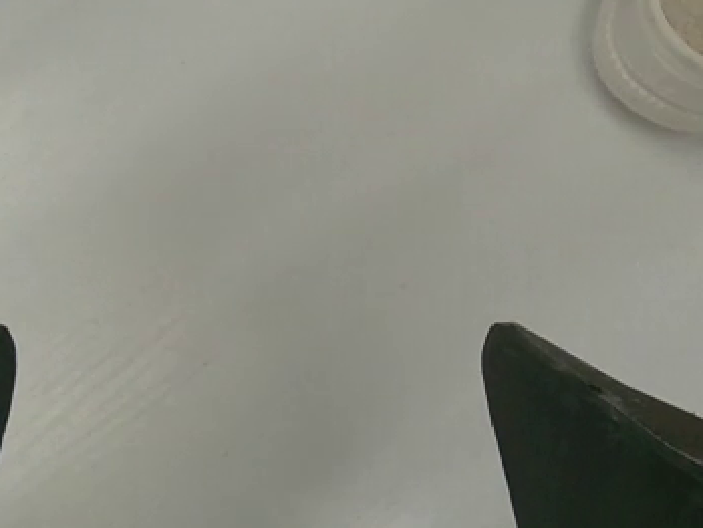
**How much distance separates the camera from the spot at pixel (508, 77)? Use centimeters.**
37.2 cm

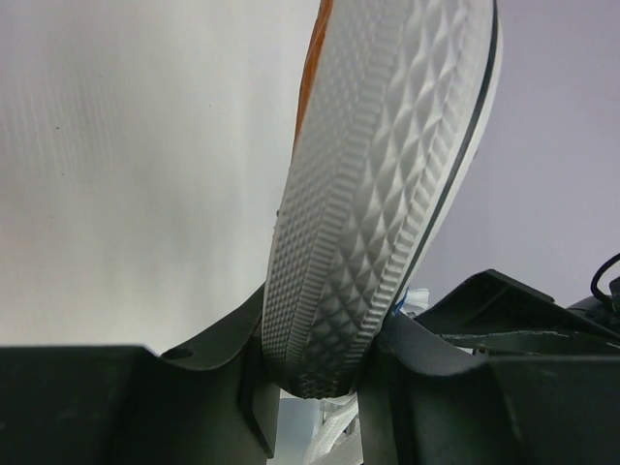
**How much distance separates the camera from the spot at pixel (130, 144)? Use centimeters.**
24.7 cm

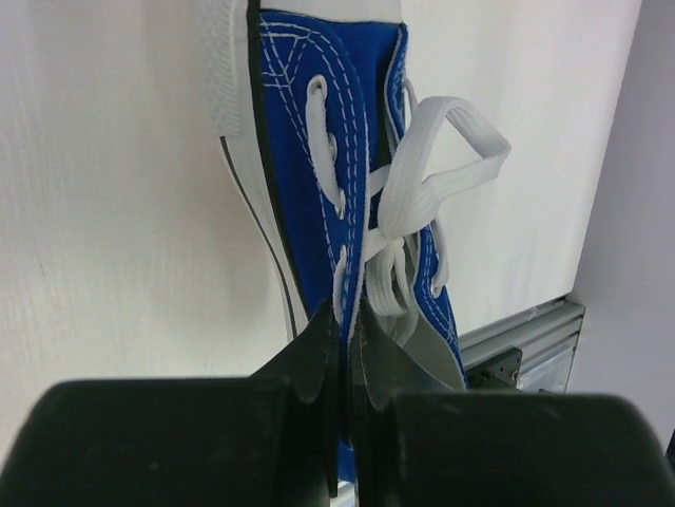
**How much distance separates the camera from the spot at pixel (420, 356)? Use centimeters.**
15.7 cm

